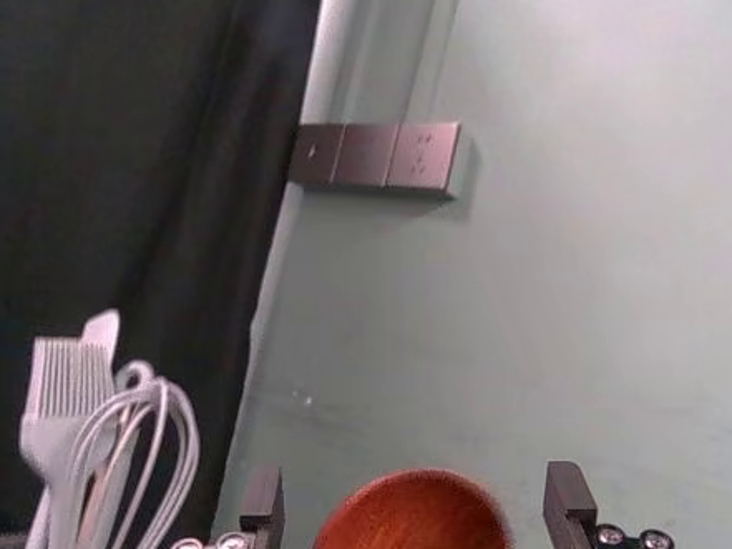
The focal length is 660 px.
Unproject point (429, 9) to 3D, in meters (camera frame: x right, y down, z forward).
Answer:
(0.087, -0.365, 0.879)

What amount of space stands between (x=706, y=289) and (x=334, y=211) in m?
0.47

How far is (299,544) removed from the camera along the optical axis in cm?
82.5

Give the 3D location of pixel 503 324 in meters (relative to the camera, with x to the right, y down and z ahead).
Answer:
(0.156, 0.056, 0.740)

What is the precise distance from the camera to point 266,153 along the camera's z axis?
0.91 m

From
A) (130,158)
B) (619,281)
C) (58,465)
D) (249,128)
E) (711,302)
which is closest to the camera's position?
(58,465)

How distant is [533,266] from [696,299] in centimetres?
17.0

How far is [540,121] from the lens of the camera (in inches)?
29.91

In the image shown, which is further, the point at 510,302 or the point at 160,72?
the point at 160,72

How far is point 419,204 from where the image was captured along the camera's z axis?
2.733ft

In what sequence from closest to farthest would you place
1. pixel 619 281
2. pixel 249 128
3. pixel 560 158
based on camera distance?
pixel 619 281 < pixel 560 158 < pixel 249 128

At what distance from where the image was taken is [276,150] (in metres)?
0.91

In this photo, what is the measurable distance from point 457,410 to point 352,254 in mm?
252

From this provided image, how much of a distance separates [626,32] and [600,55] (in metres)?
0.04

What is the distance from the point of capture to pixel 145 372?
28.8cm

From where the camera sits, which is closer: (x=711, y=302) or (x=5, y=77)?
(x=711, y=302)

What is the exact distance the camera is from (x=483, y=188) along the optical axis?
30.92 inches

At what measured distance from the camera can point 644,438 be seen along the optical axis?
63.6cm

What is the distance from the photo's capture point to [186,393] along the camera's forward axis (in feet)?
2.85

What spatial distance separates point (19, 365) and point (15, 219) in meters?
0.17

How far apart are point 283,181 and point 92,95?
27.0 centimetres

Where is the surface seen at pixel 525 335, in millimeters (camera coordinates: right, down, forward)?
(175, 67, 722)

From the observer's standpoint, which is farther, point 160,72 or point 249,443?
point 249,443
